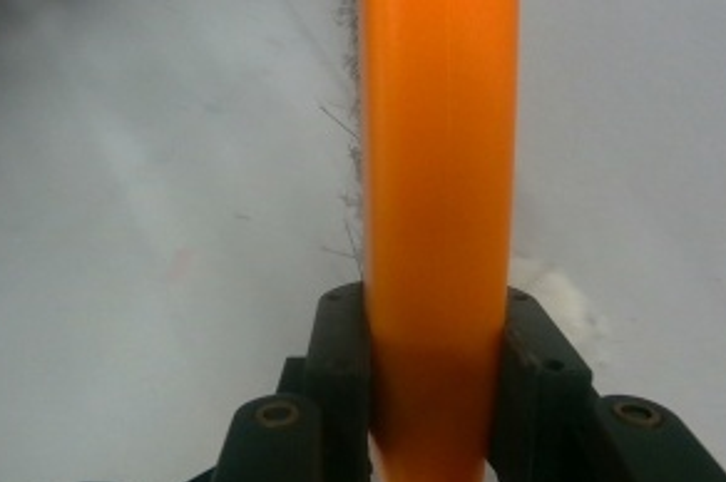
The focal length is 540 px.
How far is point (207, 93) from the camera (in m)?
0.192
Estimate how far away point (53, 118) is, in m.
0.214
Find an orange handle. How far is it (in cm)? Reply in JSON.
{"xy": [438, 45], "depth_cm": 7.5}
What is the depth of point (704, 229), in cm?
13.7
